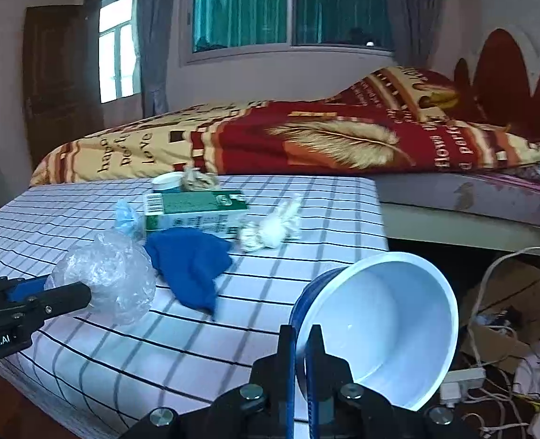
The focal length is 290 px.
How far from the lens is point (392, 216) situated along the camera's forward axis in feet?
2.214

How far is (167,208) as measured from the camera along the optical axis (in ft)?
1.043

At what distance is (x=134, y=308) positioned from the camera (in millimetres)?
181

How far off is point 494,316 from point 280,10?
228.1 centimetres

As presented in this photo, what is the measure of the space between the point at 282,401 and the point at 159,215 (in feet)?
0.912

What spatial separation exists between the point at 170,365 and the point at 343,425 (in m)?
0.185

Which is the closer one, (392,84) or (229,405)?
(229,405)

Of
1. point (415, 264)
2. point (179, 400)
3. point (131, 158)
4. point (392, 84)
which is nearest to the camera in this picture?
point (415, 264)

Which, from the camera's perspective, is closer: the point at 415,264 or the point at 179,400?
the point at 415,264

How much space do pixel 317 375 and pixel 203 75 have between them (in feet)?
7.736

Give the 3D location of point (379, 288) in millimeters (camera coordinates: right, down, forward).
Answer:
(58, 36, 142)

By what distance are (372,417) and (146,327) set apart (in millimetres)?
241

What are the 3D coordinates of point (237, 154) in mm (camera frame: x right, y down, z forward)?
(-77, -156, 674)

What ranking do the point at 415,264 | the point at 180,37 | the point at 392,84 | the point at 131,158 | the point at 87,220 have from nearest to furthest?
1. the point at 415,264
2. the point at 87,220
3. the point at 131,158
4. the point at 392,84
5. the point at 180,37

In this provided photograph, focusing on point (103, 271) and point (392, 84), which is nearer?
point (103, 271)

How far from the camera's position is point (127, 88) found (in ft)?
8.062

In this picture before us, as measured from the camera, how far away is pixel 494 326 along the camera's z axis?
0.623 meters

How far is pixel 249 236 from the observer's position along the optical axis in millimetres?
355

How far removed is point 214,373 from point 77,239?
0.397 meters

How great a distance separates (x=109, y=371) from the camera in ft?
0.642

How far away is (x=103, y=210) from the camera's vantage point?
0.545m

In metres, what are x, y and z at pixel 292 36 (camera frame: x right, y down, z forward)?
(0.131, -1.373, 1.838)

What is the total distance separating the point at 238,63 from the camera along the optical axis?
1962 mm
